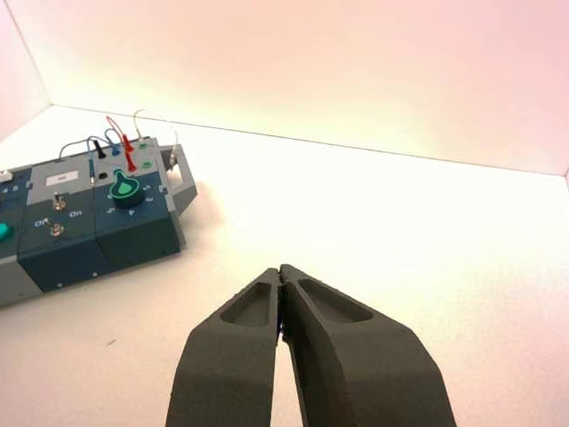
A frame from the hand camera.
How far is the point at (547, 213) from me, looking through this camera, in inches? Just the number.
24.5

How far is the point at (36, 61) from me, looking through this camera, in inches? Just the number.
33.9

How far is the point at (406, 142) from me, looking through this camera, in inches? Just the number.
28.6

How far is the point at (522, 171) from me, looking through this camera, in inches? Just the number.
27.4

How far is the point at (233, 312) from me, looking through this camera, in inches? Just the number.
3.7

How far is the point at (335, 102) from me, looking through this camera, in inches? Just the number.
28.0

